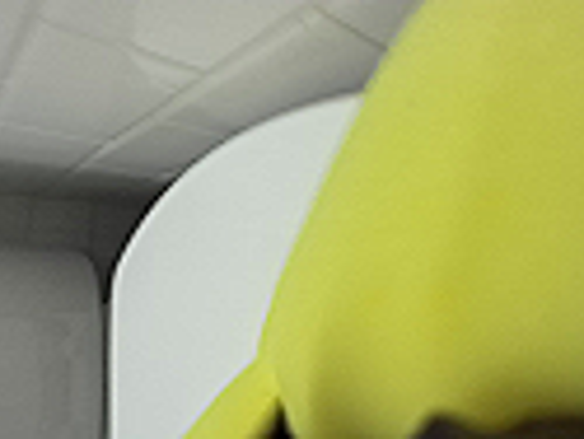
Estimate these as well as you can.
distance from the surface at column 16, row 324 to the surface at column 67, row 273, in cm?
6.2 cm

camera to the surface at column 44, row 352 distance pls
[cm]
37.5 cm

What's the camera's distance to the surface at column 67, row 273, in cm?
41.1 cm

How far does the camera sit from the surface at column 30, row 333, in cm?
37.3 cm

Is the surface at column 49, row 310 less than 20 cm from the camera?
Nope

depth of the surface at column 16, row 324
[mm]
370 mm

